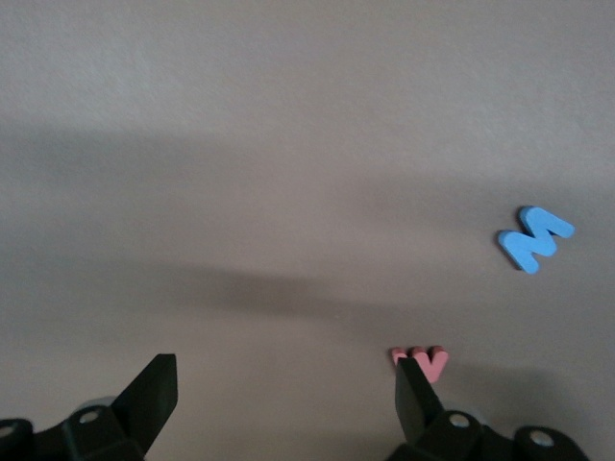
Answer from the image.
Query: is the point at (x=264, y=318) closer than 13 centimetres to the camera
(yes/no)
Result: No.
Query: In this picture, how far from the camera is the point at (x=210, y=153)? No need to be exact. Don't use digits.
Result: Twenty-three centimetres.
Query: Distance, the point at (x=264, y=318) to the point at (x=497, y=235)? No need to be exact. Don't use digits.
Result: Sixteen centimetres.
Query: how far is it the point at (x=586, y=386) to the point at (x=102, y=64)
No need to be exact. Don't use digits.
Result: Thirty-eight centimetres.
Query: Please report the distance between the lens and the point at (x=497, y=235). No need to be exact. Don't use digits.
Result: Twenty-four centimetres.
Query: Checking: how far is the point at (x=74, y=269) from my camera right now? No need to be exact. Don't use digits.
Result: Twenty-five centimetres.
